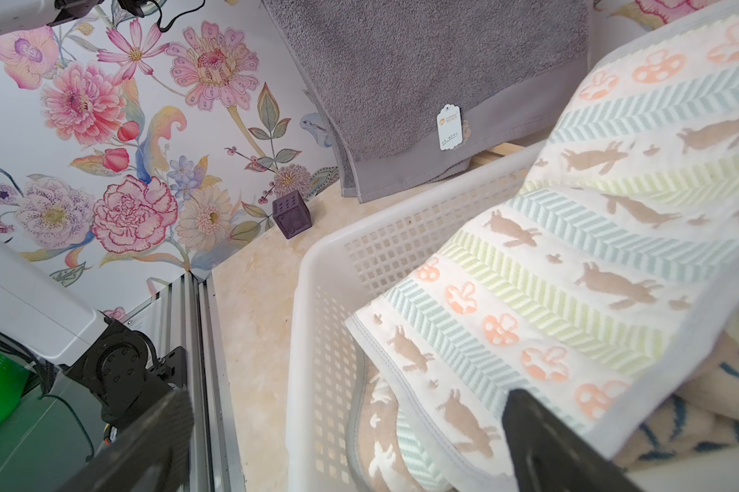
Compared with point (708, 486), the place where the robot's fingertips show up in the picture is higher.
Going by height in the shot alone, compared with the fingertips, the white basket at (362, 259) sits higher.
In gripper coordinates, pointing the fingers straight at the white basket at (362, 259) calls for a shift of 1.5 cm to the right and 10.5 cm down.
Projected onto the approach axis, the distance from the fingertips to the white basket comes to 25.6 cm.
